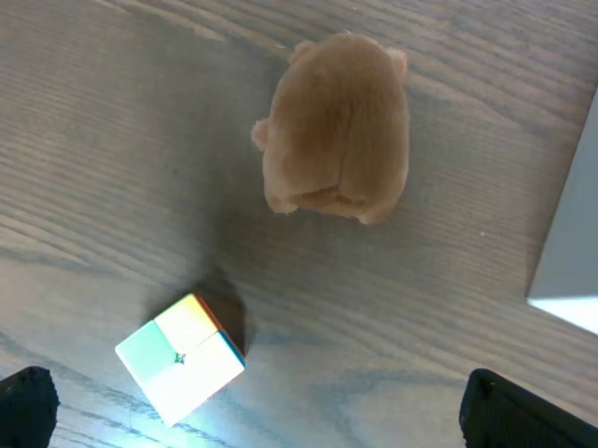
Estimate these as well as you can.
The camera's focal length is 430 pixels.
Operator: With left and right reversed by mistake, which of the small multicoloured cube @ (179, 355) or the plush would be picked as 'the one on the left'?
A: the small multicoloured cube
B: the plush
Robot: B: the plush
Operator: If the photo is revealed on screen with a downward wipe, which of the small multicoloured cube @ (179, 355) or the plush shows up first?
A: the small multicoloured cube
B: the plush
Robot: B: the plush
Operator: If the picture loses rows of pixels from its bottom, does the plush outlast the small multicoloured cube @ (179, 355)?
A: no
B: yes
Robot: B: yes
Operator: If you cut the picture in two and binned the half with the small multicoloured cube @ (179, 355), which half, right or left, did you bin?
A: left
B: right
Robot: A: left
